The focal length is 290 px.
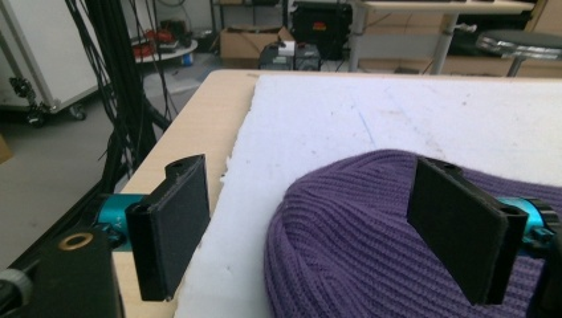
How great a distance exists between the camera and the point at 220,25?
2984 mm

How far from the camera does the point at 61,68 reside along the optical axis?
1.753m

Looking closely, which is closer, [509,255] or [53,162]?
[509,255]

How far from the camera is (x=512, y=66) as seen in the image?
114.2 cm

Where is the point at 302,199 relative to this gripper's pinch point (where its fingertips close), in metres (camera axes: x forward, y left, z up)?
(0.060, -0.003, -0.017)

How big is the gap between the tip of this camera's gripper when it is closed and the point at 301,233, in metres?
0.052

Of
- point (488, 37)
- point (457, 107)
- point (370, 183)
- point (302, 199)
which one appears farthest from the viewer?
point (488, 37)

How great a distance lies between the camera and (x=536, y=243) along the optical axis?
0.068 metres

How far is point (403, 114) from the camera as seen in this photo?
1.117ft

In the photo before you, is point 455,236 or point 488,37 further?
point 488,37

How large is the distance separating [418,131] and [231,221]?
0.730ft

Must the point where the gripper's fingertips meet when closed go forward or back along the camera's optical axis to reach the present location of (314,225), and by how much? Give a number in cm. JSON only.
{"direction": "forward", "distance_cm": 4.5}

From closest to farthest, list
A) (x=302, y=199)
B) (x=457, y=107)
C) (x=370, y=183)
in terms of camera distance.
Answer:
(x=302, y=199)
(x=370, y=183)
(x=457, y=107)

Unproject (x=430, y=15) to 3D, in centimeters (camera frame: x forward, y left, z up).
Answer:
(196.5, -102.4, 98.7)

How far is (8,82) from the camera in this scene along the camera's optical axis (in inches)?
65.64

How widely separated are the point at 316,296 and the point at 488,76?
3.037 metres

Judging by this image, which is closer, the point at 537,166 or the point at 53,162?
the point at 537,166

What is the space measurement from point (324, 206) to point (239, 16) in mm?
3164

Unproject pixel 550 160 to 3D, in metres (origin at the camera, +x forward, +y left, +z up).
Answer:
(0.263, -0.248, -0.002)

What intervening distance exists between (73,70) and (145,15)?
0.950 metres

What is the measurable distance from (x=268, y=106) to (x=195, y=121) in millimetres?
93

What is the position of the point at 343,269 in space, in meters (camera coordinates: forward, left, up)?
(0.148, -0.032, -0.057)

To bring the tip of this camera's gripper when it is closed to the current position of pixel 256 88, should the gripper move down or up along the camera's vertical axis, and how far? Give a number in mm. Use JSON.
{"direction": "up", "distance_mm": 107}

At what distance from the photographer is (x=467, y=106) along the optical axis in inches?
14.19

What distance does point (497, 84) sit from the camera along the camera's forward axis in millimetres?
429

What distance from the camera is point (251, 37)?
7.733ft

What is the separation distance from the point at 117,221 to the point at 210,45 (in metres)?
3.132
